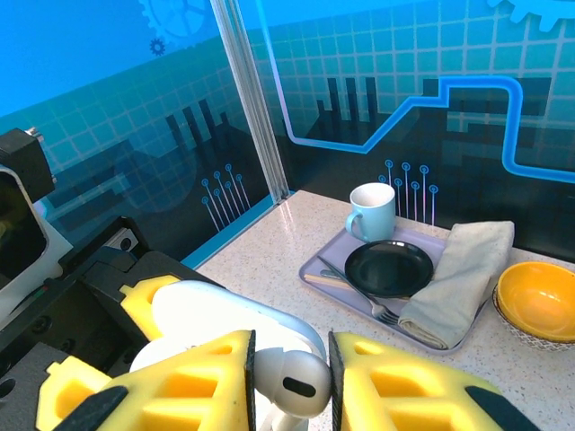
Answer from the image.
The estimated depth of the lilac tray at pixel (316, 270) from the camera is 68 centimeters.
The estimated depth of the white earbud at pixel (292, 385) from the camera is 8 centimeters.
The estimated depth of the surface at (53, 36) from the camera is 56 centimeters.
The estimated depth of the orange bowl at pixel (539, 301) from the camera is 47 centimeters.
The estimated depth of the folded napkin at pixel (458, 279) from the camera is 53 centimeters.
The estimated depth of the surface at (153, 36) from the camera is 66 centimeters.
